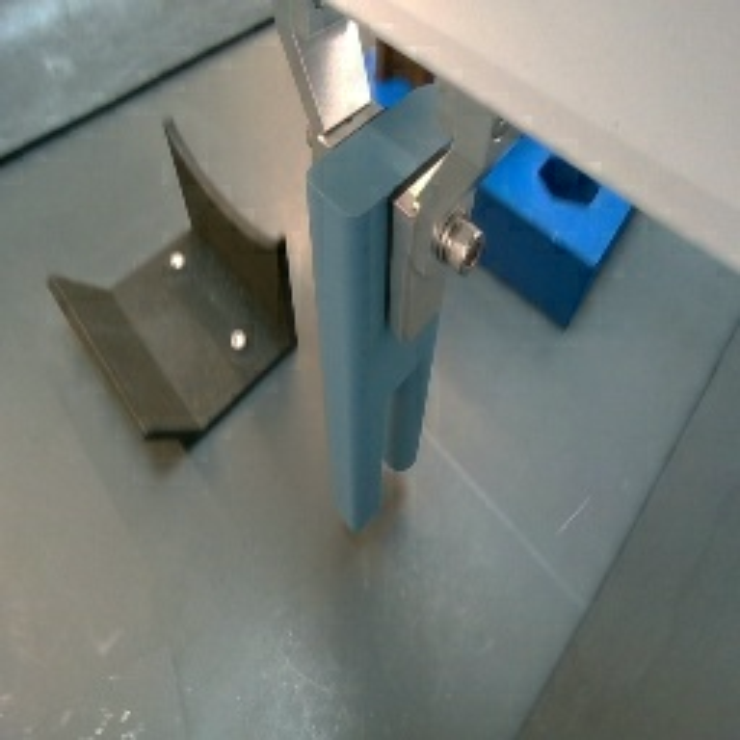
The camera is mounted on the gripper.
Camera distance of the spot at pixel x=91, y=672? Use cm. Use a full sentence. Along the camera's viewing axis, the spot at pixel x=91, y=672 is 22.3 cm out.
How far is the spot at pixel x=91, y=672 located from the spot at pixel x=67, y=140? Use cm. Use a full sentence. The 3D distance between the spot at pixel x=91, y=672 and the spot at pixel x=67, y=140 comes to 35.2 cm.
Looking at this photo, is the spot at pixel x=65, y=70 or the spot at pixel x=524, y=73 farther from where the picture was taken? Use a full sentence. Of the spot at pixel x=65, y=70 and the spot at pixel x=524, y=73, the more remote from the camera is the spot at pixel x=65, y=70.
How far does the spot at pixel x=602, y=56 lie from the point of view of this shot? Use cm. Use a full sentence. The z-distance from the camera to the spot at pixel x=602, y=56 is 6.4 cm.
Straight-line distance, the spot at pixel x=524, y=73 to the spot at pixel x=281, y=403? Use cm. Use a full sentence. The spot at pixel x=281, y=403 lies at a distance from the spot at pixel x=524, y=73 of about 23.8 cm.
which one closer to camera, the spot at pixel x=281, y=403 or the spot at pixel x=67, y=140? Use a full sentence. For the spot at pixel x=281, y=403 versus the spot at pixel x=67, y=140, closer to the camera is the spot at pixel x=281, y=403.
